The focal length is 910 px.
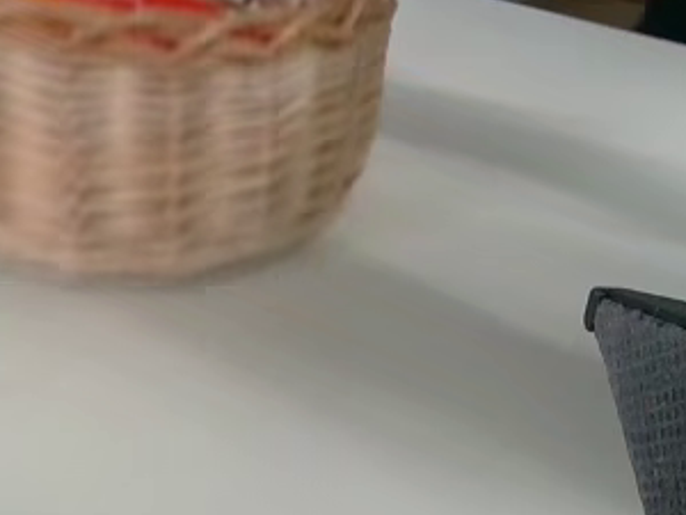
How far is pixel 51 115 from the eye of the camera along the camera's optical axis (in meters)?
0.251

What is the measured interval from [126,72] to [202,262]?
0.079 m

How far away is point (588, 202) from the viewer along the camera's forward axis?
42.6 cm

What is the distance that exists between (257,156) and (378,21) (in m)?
0.062

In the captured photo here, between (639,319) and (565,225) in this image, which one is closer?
(639,319)

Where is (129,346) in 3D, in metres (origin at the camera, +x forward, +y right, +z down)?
(0.283, -0.068, 0.029)

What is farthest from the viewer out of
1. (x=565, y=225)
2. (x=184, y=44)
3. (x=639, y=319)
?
(x=565, y=225)

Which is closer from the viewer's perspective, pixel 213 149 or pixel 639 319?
pixel 639 319

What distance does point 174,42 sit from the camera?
250mm

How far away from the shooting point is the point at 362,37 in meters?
0.298

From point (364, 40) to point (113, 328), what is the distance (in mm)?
125

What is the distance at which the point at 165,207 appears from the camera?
0.281m

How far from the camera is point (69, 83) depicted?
0.245 m

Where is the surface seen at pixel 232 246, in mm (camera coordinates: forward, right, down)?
(307, -38, -4)

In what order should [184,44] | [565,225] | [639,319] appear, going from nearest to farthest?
[639,319], [184,44], [565,225]

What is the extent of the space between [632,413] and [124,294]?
0.231 metres

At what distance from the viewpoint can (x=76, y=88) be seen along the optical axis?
246mm

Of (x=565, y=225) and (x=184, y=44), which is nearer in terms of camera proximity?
(x=184, y=44)

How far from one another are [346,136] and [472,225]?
0.091 meters

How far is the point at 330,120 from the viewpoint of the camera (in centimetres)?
30.7

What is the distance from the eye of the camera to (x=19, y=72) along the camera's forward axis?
0.245m

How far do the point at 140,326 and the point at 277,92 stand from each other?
8.8 cm

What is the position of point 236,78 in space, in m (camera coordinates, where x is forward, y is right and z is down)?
(0.271, -0.032, -0.054)
